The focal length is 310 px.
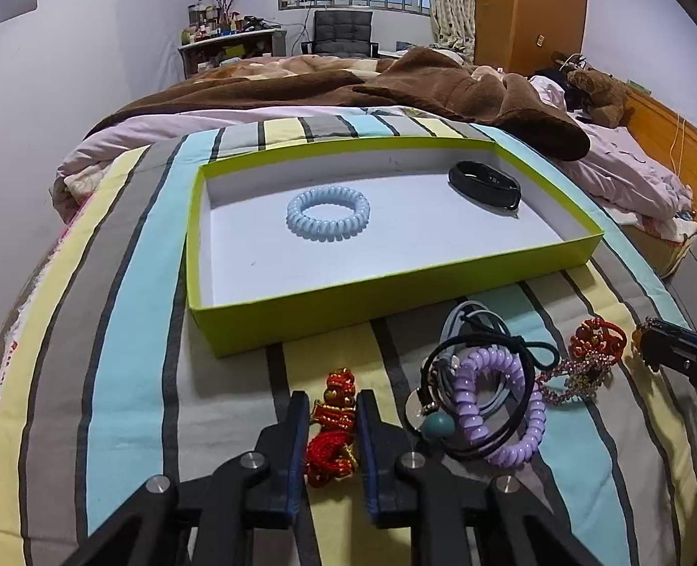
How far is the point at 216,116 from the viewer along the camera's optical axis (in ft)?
1.65

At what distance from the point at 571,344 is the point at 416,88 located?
0.67 meters

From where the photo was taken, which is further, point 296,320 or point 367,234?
point 367,234

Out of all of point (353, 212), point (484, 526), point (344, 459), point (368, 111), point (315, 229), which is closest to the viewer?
point (484, 526)

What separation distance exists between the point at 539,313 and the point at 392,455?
139 mm

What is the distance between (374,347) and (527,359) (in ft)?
0.23

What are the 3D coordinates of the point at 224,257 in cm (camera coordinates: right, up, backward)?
(-7.5, 1.7, -18.0)

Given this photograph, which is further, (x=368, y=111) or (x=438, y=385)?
(x=368, y=111)

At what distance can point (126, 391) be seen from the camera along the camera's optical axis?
11.6 centimetres

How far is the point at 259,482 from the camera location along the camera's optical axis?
65 mm

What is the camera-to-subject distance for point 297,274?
6.72 inches

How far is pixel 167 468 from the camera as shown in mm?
95

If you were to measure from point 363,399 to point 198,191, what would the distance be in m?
0.17

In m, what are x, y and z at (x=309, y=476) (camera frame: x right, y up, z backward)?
(-0.014, -0.070, -0.098)

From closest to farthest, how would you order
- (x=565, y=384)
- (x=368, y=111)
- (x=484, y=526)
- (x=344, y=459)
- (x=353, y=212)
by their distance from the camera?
(x=484, y=526)
(x=344, y=459)
(x=565, y=384)
(x=353, y=212)
(x=368, y=111)

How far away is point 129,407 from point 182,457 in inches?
1.52

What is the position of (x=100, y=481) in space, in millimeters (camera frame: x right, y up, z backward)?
(-109, -83, -83)

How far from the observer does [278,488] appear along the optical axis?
0.211 ft

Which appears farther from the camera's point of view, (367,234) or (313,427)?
(367,234)

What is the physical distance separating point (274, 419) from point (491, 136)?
458 mm

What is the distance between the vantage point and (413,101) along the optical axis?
0.56m

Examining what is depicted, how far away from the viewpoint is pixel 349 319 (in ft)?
0.47

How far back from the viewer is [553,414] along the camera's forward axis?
12.0cm
